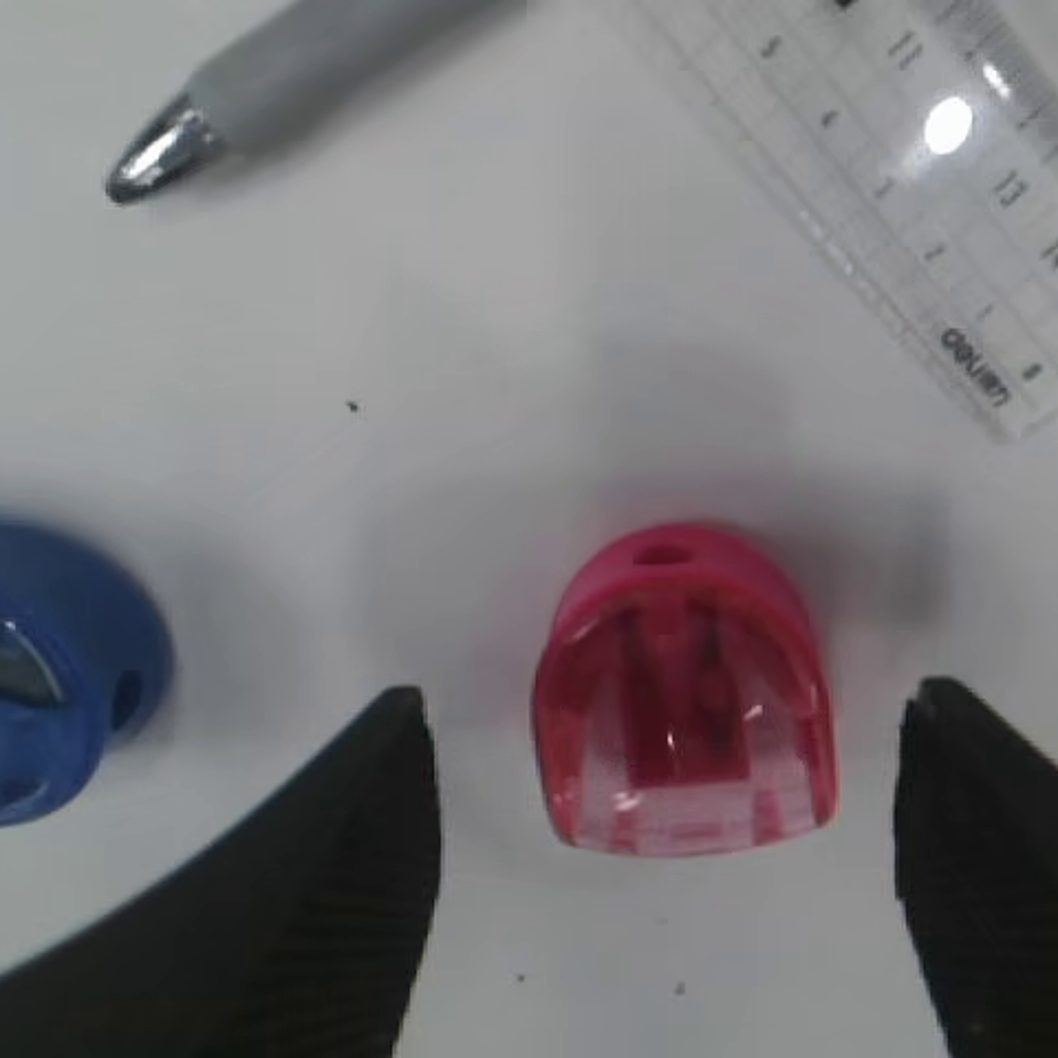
Compared to the blue pencil sharpener seen at x=67, y=651, does the red pencil sharpener seen at x=684, y=732 lie to the left or the right in this wrist-camera image?
Options: left | right
-> right
Is the 2cm finger gap too small to fit the red pencil sharpener seen at x=684, y=732?
Options: No | Yes
-> Yes
